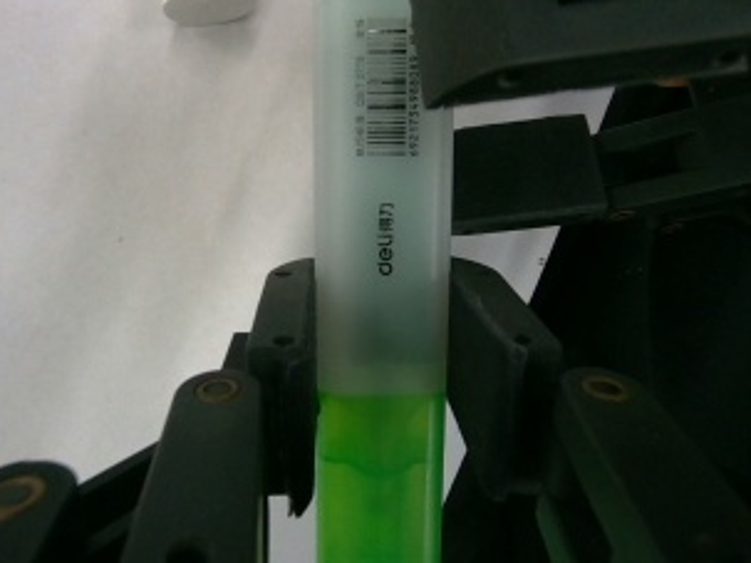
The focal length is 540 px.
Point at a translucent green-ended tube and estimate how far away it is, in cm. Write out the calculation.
Position in the image: (382, 140)
Opposite edges: (318, 265), (447, 265)
Size in the image = 447 - 318 = 129 px
True size: about 2.0 cm
Distance from the camera = focal length * true size / size in the image = 540 * 2.0 / 129 = 8.4 cm
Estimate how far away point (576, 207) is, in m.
0.120
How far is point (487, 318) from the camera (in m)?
0.075
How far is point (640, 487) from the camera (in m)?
0.048
